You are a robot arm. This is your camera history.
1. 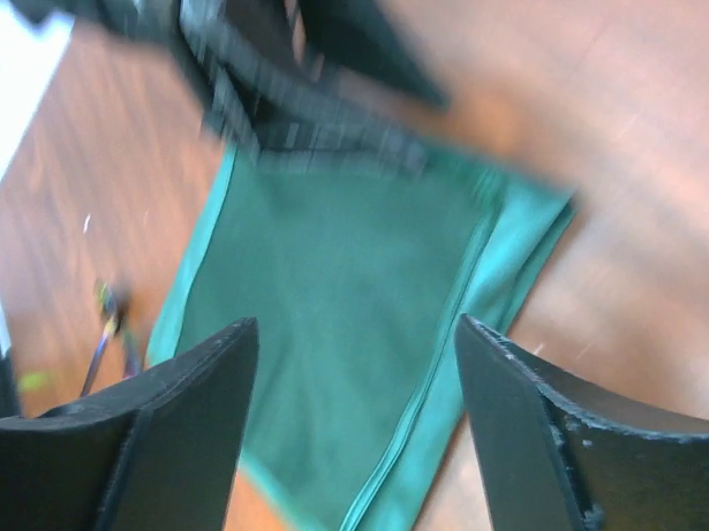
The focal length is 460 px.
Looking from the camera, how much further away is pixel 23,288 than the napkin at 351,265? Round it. Approximately 27 centimetres.
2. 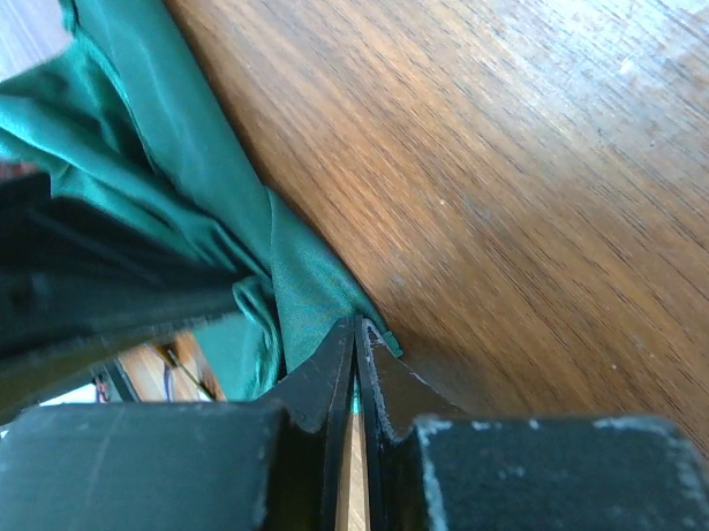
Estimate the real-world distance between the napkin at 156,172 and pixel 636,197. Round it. That's roughly 19 centimetres.
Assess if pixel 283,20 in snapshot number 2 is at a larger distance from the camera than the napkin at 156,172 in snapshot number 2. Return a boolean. false
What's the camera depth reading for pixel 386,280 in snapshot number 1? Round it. It's roughly 25 centimetres from the lens.
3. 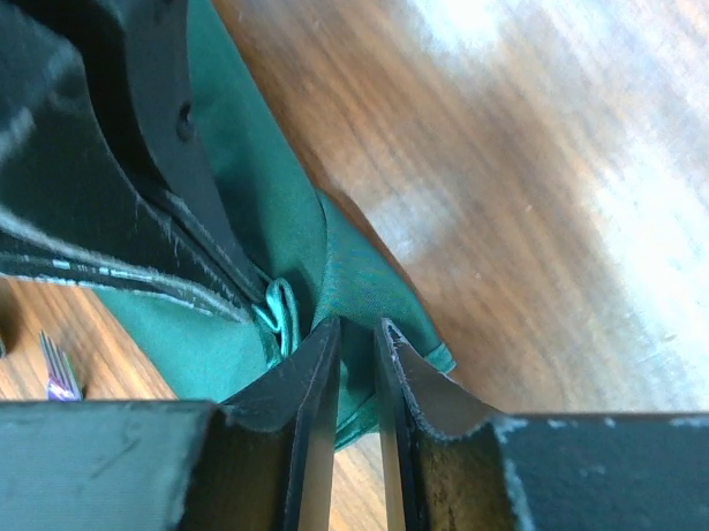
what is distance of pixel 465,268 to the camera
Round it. Maybe 14 centimetres.
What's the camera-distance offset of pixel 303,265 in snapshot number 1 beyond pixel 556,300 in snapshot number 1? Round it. That's about 9 centimetres.
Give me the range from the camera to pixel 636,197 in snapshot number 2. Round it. I'd estimate 8 centimetres.
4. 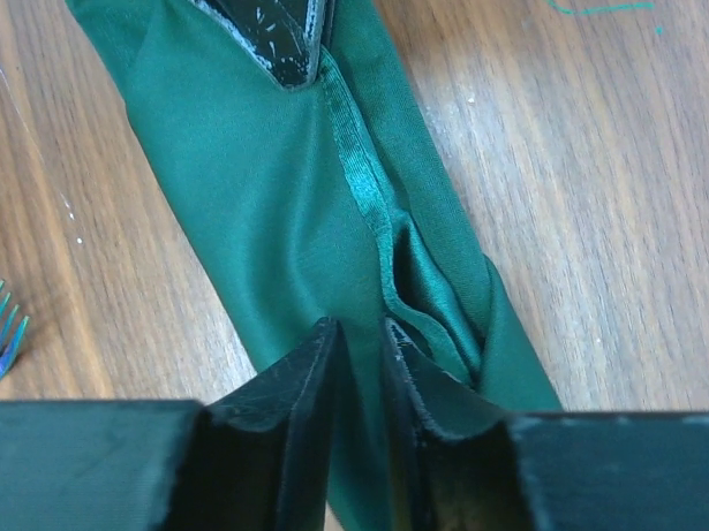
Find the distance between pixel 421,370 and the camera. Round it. About 10 centimetres from the camera.
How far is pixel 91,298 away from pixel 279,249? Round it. Around 9 centimetres, point to point.
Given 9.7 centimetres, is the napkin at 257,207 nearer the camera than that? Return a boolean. false
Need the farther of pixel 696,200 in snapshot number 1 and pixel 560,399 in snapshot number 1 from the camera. I'd go with pixel 696,200 in snapshot number 1.
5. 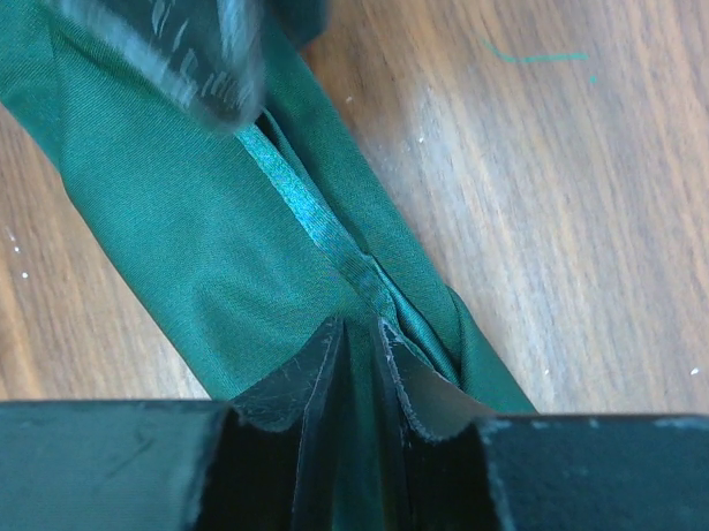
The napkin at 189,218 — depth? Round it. 15 centimetres from the camera.
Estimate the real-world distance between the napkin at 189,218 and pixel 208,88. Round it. Looks like 6 centimetres.
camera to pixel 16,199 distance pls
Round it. Approximately 17 centimetres.
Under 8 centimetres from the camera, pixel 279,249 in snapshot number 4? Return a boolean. false
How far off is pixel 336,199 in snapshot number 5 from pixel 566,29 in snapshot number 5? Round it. Around 10 centimetres.
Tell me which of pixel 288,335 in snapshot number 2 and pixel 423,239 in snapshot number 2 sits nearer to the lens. That's pixel 423,239 in snapshot number 2.
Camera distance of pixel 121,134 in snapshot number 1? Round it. The depth is 44 centimetres.
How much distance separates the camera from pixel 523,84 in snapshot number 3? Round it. Looks like 13 centimetres.
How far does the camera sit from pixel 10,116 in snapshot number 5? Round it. I'd estimate 17 centimetres.
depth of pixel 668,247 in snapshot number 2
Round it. It's roughly 8 centimetres from the lens.
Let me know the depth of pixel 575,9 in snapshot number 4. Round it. It's about 14 centimetres away.
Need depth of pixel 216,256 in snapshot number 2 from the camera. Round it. Estimated at 19 centimetres.
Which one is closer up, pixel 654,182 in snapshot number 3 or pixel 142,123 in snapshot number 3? The closer one is pixel 142,123 in snapshot number 3.
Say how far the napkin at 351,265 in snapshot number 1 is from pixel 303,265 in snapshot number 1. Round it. Close to 4 centimetres.
